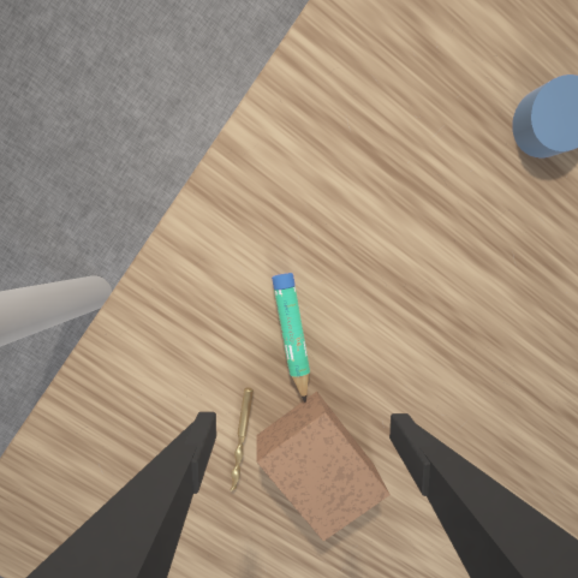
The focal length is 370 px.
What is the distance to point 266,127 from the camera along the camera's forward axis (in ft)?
1.010

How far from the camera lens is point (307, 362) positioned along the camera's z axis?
31.7 cm

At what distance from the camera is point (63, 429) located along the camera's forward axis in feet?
1.054

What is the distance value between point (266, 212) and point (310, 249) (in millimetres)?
49

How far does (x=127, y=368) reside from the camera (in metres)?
0.320

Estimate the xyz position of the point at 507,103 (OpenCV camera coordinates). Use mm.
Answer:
(180, -152, 322)

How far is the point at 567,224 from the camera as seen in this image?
338 mm

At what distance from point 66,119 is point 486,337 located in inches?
41.72

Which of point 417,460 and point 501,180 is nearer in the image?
point 417,460

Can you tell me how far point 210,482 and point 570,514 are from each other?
357 millimetres

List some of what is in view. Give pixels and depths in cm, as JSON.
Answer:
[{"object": "box", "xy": [320, 466], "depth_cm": 29.6}, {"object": "cylinder", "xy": [556, 117], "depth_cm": 30.4}, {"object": "marker", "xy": [292, 331], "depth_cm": 30.9}]

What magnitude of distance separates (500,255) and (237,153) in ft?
0.799

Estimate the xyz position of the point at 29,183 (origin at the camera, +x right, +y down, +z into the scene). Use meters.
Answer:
(-0.670, -0.272, 0.945)

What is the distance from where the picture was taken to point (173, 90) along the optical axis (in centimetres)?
95.1

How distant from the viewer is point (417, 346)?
1.113 feet

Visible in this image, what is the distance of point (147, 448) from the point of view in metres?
0.329

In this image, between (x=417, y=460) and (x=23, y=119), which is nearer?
(x=417, y=460)
